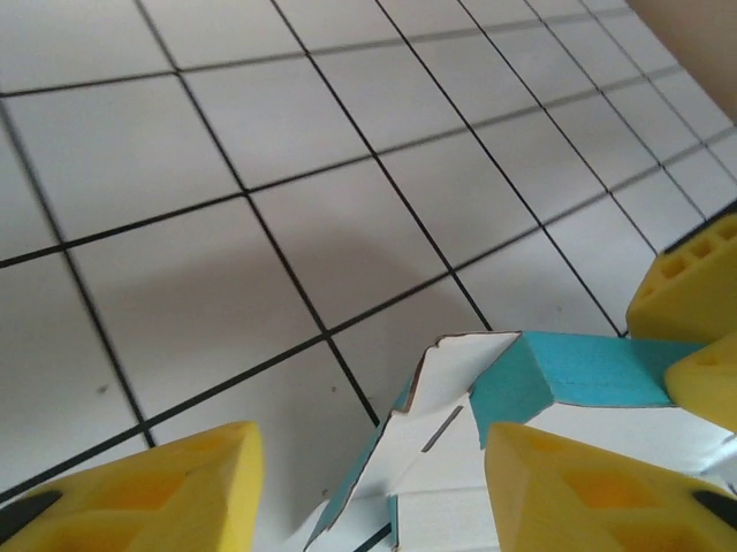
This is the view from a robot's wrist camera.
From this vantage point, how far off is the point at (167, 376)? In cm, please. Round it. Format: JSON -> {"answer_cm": 22}
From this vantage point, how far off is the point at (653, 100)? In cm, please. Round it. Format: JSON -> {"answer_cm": 50}
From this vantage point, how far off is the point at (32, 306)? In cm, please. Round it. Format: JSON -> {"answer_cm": 21}
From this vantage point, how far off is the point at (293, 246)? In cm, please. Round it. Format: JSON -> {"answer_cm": 27}
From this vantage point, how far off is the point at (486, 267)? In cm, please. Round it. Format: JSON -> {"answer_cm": 32}
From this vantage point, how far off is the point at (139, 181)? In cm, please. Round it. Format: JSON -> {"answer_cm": 26}
